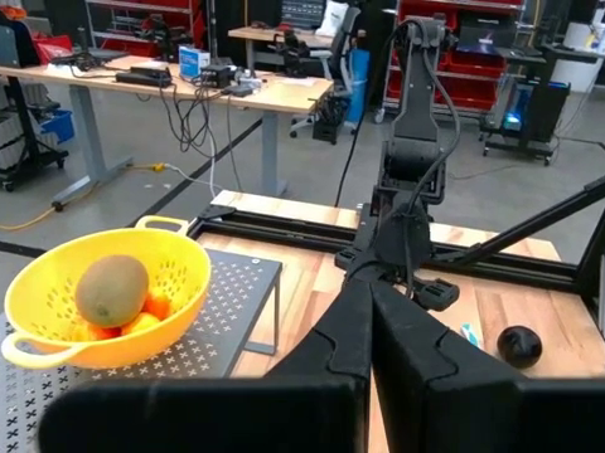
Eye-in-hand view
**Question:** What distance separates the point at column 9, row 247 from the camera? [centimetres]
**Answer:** 218 cm

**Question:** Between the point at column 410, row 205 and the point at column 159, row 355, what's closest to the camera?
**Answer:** The point at column 159, row 355

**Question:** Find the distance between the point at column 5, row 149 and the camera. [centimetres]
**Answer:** 260 cm

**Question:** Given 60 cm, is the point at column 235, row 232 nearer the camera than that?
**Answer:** No

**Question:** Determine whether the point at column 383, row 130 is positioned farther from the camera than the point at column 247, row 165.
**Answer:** Yes

